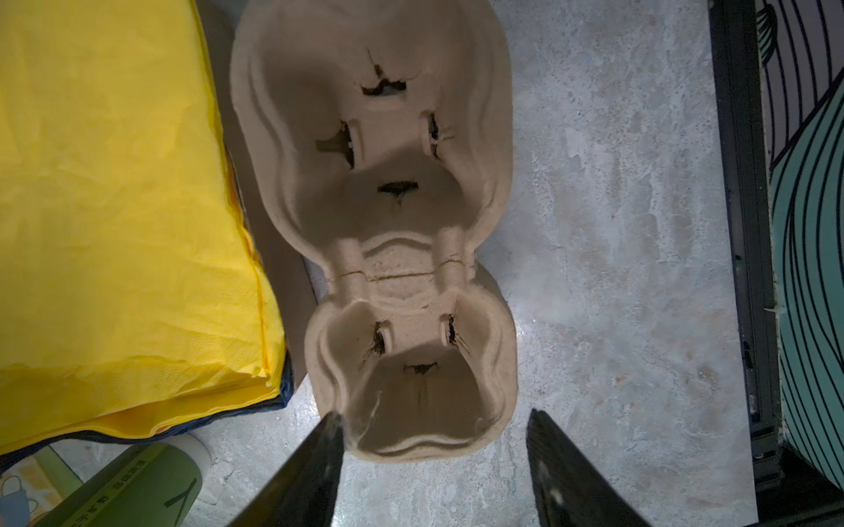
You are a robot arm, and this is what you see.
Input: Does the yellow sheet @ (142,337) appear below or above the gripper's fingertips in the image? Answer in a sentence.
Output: In the image, the yellow sheet @ (142,337) is above the gripper's fingertips.
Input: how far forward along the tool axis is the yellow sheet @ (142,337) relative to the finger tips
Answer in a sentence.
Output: The axial distance from the jaws to the yellow sheet @ (142,337) is 0.074 meters.
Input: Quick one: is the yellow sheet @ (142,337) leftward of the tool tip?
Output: Yep.
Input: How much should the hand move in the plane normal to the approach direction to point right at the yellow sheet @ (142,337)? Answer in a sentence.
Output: It's 0.172 meters to the left and 0.028 meters down in the gripper's frame.
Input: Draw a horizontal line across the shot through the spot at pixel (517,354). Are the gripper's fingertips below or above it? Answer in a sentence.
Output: In the shot, the gripper's fingertips are below the spot at pixel (517,354).
